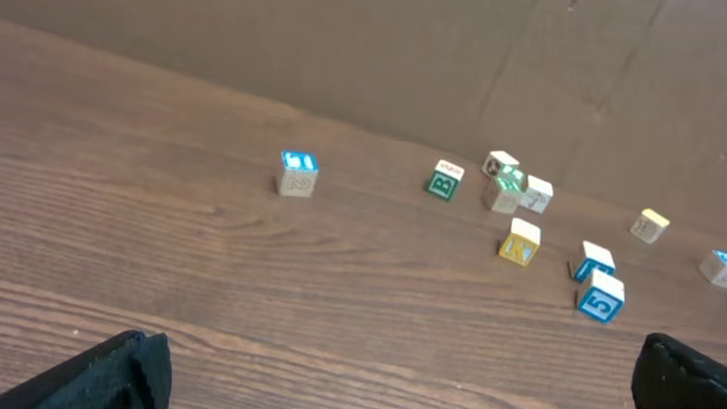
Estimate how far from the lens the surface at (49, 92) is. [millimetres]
approx. 462mm

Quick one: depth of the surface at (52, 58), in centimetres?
approx. 52.3cm

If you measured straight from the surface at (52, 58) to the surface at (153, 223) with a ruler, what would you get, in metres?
approx. 0.308m

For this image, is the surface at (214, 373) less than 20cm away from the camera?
no

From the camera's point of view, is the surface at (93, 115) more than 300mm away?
yes

